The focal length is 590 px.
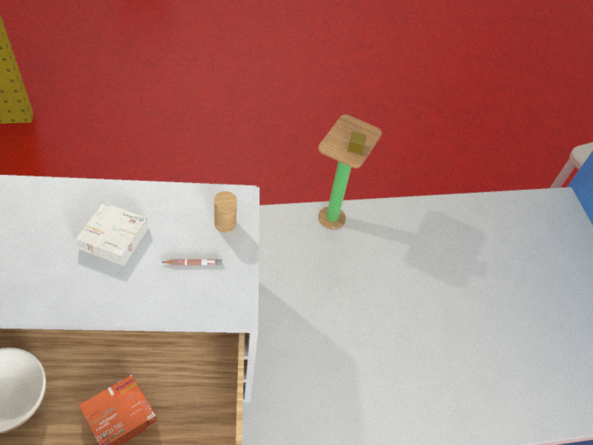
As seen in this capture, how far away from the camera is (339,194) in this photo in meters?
1.256

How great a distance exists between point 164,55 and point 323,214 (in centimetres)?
161.8

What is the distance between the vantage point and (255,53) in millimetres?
2711

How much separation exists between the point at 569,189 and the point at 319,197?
3.138ft

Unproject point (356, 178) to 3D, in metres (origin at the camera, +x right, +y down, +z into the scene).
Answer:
(0.235, -0.172, 2.303)

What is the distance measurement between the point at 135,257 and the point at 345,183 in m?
0.501

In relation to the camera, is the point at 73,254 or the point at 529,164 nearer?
the point at 73,254

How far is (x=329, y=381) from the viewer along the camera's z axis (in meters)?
1.109

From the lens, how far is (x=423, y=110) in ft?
8.489

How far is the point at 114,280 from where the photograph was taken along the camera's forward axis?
870 mm

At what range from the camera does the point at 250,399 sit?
3.473 ft

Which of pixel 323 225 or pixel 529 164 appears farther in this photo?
pixel 529 164

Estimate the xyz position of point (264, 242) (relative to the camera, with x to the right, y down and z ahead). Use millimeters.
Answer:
(-69, 43, 1288)

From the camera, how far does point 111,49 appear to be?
2.625 meters

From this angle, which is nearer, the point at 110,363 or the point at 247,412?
the point at 110,363

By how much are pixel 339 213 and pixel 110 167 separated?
3.895 feet

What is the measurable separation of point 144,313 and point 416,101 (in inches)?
80.23

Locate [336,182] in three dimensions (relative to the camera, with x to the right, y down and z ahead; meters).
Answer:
(0.083, -0.084, 1.232)

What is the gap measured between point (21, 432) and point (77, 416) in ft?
0.241

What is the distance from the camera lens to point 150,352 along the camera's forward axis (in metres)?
0.901

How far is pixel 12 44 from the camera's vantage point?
101.44 inches

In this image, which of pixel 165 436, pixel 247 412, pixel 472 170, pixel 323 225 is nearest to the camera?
pixel 165 436

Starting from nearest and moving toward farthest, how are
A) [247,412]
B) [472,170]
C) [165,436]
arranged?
[165,436] < [247,412] < [472,170]
